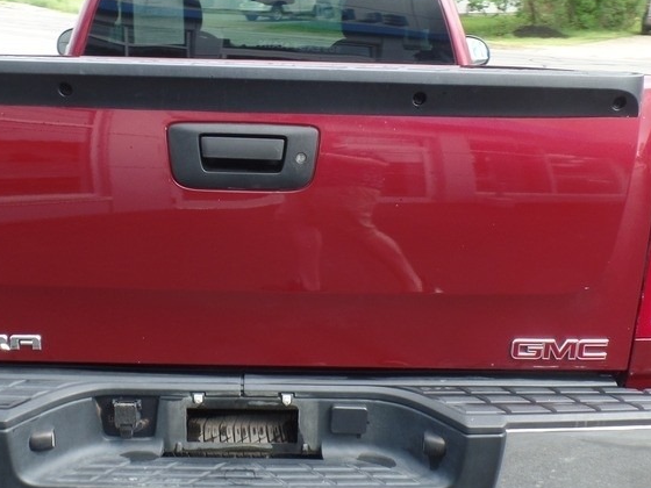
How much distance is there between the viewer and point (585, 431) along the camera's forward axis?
2.21m

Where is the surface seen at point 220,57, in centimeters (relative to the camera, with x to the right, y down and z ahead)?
(-46, -81, 386)

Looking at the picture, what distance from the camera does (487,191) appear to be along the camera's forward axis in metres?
2.15

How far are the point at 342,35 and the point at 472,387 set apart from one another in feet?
6.52

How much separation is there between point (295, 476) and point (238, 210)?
26.3 inches

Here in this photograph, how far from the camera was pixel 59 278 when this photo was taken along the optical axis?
219 cm

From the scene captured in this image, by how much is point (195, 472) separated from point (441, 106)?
107 centimetres

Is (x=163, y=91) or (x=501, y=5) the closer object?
(x=163, y=91)

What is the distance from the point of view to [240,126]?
212 centimetres

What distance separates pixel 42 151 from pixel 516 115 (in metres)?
1.13

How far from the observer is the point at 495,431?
2153 mm

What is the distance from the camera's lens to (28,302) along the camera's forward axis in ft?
7.25

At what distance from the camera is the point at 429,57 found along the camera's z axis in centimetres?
388

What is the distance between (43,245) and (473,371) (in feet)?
3.72

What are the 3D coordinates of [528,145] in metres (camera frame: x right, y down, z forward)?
(0.48, -0.23, 2.13)

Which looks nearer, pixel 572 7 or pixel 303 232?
pixel 303 232

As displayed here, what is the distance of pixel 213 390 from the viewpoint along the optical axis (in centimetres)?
224

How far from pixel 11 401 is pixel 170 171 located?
2.23 feet

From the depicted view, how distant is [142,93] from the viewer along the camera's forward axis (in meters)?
2.09

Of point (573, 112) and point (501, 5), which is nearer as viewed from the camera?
point (573, 112)

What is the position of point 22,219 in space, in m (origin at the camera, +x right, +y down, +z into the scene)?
(-0.73, -0.06, 2.12)
